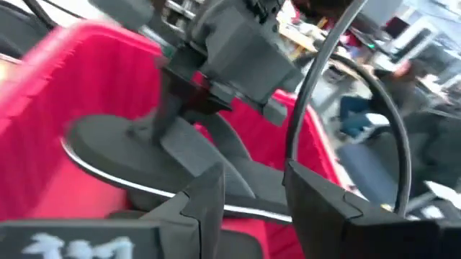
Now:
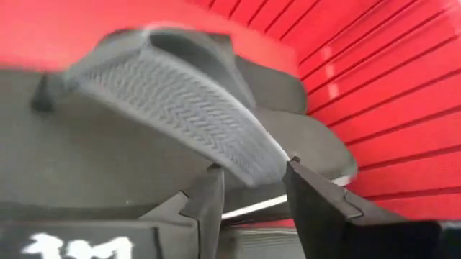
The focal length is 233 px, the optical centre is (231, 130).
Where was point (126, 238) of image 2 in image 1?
on the gripper
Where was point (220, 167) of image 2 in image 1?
on the gripper
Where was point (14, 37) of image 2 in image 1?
[90, 180]
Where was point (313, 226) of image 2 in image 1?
on the gripper
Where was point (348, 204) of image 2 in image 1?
on the gripper
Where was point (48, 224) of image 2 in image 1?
on the gripper
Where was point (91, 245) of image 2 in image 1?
on the gripper
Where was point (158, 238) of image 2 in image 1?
on the gripper
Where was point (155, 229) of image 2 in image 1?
on the gripper
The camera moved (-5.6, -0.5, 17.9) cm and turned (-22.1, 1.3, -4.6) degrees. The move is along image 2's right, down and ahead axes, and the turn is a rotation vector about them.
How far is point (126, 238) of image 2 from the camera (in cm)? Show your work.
Match in image 1: it moves with the camera, so can't triangulate
Depth by eye ≈ 3.5 cm
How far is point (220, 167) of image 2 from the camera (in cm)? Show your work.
Match in image 1: it moves with the camera, so can't triangulate
Depth by eye ≈ 9.5 cm
